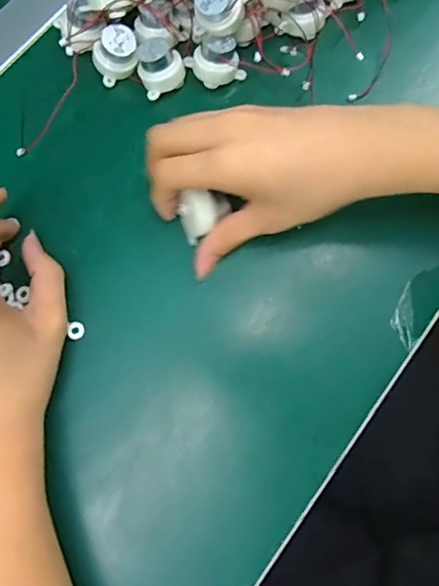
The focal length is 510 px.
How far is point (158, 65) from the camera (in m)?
0.34
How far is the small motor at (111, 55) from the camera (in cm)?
35.8
